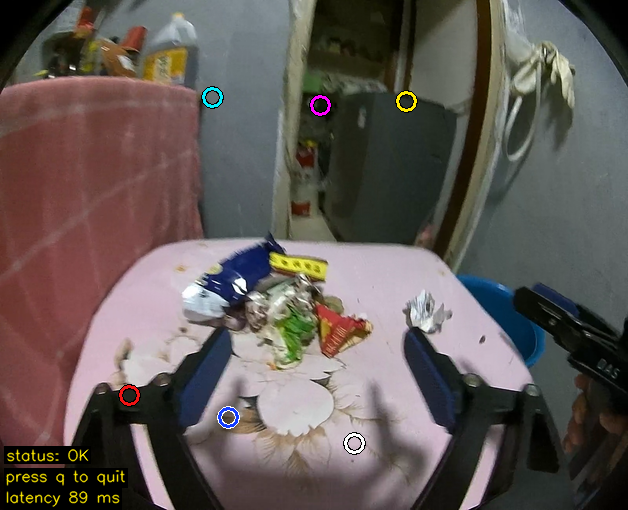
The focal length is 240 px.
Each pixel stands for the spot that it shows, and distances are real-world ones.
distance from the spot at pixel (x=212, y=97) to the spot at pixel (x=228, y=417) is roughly 0.651 meters
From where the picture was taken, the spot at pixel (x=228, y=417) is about 0.128 meters away.
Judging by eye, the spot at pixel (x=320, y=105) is 1.321 meters from the camera.
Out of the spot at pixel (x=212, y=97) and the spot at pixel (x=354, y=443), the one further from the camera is the spot at pixel (x=212, y=97).
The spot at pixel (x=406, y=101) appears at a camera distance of 0.827 meters.
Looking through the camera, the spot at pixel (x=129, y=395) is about 0.054 meters away.
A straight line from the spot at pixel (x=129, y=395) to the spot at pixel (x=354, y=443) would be 0.129 meters long.
